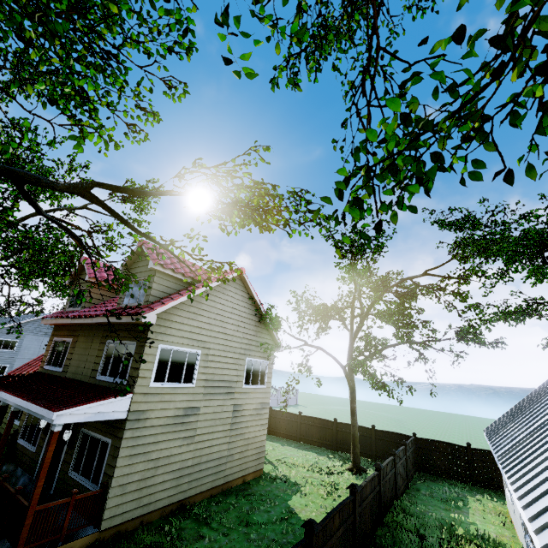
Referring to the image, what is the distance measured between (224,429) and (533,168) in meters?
12.9

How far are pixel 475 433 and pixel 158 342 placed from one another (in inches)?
1766

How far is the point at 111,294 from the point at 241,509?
10991mm

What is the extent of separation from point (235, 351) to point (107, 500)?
6505 millimetres

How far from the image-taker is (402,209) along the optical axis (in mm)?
3080

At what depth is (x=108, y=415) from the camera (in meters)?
8.09

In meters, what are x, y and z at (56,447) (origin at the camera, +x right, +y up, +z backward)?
(-8.07, -6.45, -10.19)

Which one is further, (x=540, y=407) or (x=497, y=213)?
(x=497, y=213)

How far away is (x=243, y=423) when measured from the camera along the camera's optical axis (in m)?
12.9

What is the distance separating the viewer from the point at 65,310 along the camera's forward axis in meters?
13.7

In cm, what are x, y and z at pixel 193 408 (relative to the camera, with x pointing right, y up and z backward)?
(-313, -521, -1059)

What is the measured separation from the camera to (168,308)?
10.1 m

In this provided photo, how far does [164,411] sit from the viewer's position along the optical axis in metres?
9.59

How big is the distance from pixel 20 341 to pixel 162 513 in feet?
128

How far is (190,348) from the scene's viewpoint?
35.4 feet

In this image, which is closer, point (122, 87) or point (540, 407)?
point (122, 87)

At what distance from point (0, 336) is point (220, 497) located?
3924cm

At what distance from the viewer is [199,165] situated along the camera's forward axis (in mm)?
7301

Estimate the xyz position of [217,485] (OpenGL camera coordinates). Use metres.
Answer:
(-2.29, -8.63, -11.20)

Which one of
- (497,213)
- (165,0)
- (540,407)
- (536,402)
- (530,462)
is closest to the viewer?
(165,0)

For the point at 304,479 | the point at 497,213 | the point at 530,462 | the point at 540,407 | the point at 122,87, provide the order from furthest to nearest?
the point at 497,213, the point at 304,479, the point at 540,407, the point at 122,87, the point at 530,462

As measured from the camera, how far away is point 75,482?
8.80 meters

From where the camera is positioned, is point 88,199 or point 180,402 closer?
point 88,199
